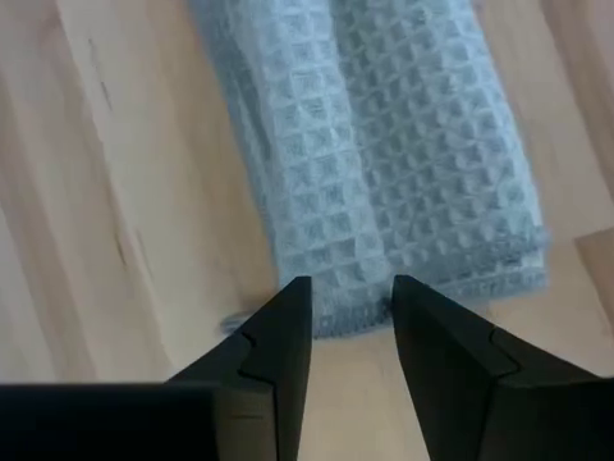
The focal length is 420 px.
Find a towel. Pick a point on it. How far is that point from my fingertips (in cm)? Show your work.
Where the fingertips would meet: pixel (360, 301), depth ≈ 10.9 cm
Towel: pixel (375, 123), depth ≈ 13.4 cm
Ahead = object depth - fingertip depth = 13.4 - 10.9 = 2.5 cm
Right of the fingertips ≈ 0.7 cm
Down from the fingertips ≈ -5.3 cm
Distance = √(ahead² + right² + down²) = √(2.5² + 0.7² + (-5.3)²) = 5.9 cm
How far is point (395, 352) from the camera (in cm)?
14.9
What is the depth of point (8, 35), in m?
0.198
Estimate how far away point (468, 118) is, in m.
0.120
